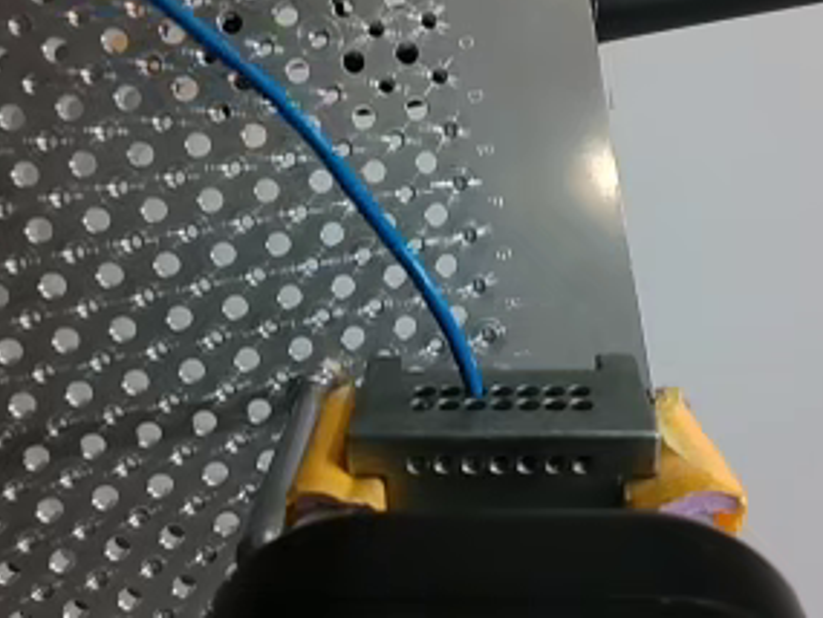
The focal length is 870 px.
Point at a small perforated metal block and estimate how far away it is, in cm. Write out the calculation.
Location: (538, 446)
Endpoints: (350, 435), (653, 431)
Apparent span = √((653 - 350)² + (435 - 431)²) = 303 px
Physical span ≈ 4.0 cm
Depth = focal length · physical span / apparent span = 870 · 4.0 / 303 = 11.5 cm
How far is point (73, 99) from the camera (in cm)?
30.8
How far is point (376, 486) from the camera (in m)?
0.12
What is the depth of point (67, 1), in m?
0.30
